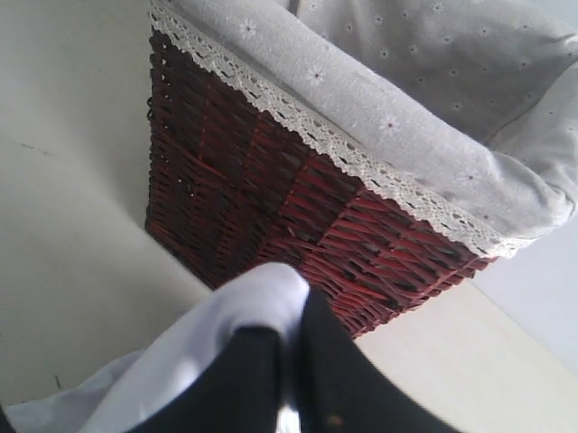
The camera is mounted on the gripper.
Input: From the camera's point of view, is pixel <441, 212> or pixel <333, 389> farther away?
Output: Pixel <441, 212>
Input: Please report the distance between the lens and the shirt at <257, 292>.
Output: 10.8 cm
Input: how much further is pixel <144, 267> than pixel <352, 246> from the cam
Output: 21.5 cm
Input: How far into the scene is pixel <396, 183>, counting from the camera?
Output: 25.7 cm
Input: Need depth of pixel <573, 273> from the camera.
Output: 52.8 cm
